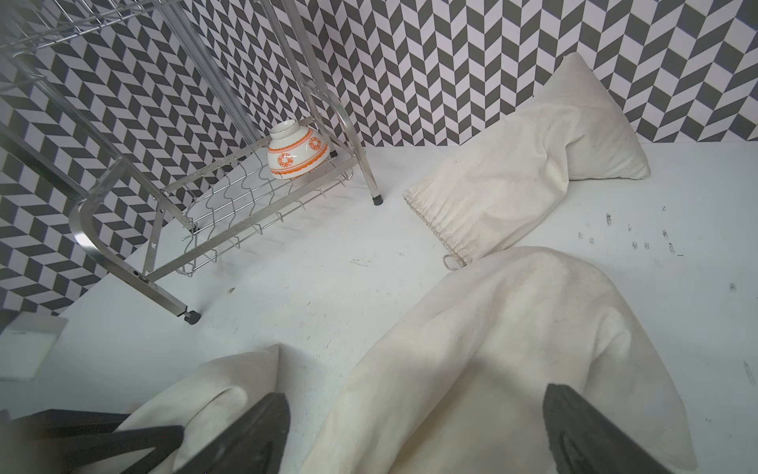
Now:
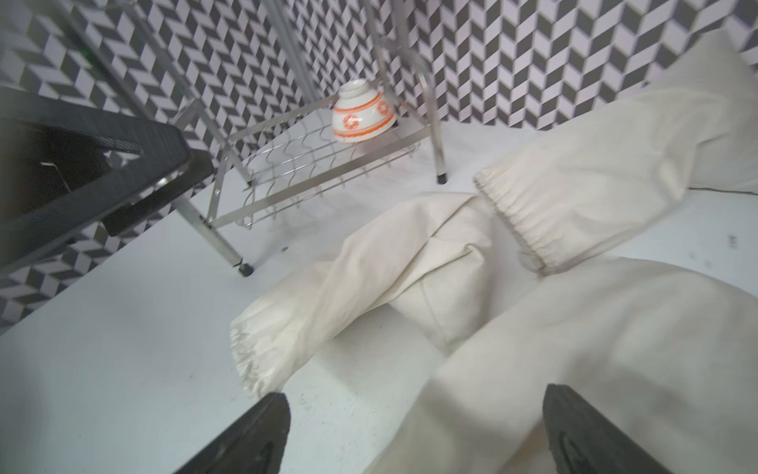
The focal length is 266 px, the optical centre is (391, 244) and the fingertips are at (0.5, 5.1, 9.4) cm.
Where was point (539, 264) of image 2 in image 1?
[461, 263]
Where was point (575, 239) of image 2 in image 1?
[488, 237]
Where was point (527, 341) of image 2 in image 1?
[420, 330]
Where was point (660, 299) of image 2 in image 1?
[524, 277]
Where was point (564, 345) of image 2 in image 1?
[447, 327]
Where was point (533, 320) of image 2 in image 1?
[427, 311]
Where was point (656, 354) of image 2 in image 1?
[520, 322]
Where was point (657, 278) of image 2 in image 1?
[518, 260]
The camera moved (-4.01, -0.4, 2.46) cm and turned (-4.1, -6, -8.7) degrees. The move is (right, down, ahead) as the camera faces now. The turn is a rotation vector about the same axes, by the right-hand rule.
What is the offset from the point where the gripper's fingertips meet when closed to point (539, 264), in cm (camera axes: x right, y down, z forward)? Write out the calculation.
Same point in image 1: (461, 263)
Lens distortion: small
Corrected for the turn = (461, 263) rotated by (4.1, 6, 8.7) degrees = (489, 257)
Disparity in x = 489 - 539 = -50 px
Pixels from centre = 489 - 391 = 98 px
Depth = (focal length * move right - pixels from centre * move ahead) / disparity = (266 * (-4.01) - 98 * 2.46) / (-50) = (-1066.66 - 241.08) / (-50) = -1307.74 / (-50) = 26.2 cm
Right of the camera: about 14.5 cm
Down from the camera: about 1.7 cm
From the fingertips = (right, down, depth) - fingertips = (14.5, 1.7, 26.2) - (0.5, 5.1, 9.4) = (14.0, -3.4, 16.8) cm
Between the fingers? no
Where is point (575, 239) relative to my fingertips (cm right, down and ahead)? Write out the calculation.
Same point in image 1: (488, 237)
Lens distortion: small
Corrected for the turn = (488, 237) rotated by (4.1, 6, 8.7) degrees = (523, 235)
Disparity in x = 523 - 575 = -52 px
Pixels from centre = 523 - 391 = 132 px
Depth = (focal length * move right - pixels from centre * move ahead) / disparity = (266 * (-4.01) - 132 * 2.46) / (-52) = (-1066.66 - 324.72) / (-52) = -1391.38 / (-52) = 26.8 cm
Right of the camera = (x - centre x) * depth / focal length = (575 - 391) * 26.8 / 266 = 18.5 cm
Down from the camera = (y - centre y) * depth / focal length = (239 - 244) * 26.8 / 266 = -0.5 cm
From the fingertips = (right, down, depth) - fingertips = (18.5, -0.5, 26.8) - (0.5, 5.1, 9.4) = (18.0, -5.6, 17.4) cm
Between the fingers? no
